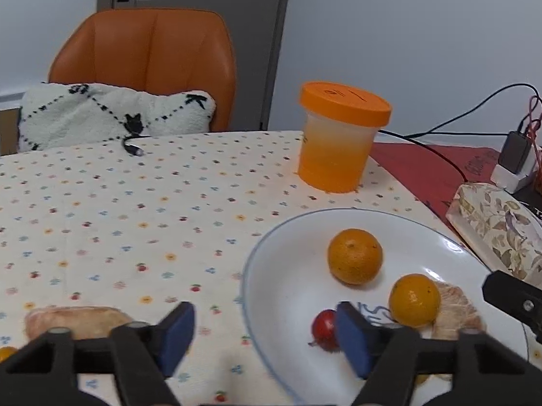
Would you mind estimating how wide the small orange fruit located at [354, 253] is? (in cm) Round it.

4 cm

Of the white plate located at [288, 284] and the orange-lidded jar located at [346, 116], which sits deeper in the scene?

the orange-lidded jar

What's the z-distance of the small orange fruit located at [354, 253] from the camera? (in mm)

250 mm

